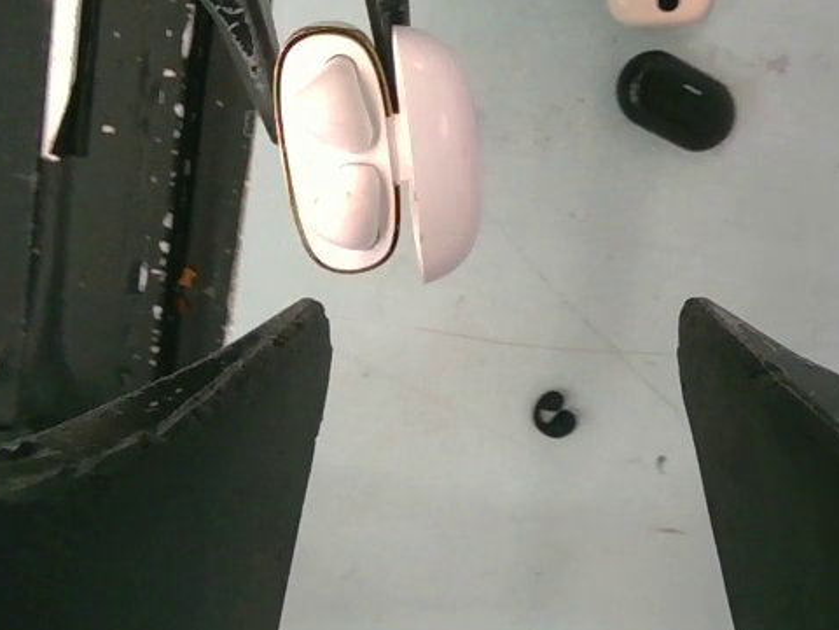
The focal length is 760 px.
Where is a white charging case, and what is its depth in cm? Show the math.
Position in the image: (371, 153)
Endpoints: (370, 43), (384, 261)
Size in pixels = √((384 - 370)² + (261 - 43)²) = 218 px
Real size ≈ 4.6 cm
Distance = focal length · real size / size in pixels = 760 · 4.6 / 218 = 16.0 cm
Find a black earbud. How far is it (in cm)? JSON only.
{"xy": [551, 415], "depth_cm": 42.3}
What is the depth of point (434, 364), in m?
0.408
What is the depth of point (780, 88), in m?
0.414
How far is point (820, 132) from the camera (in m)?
0.425
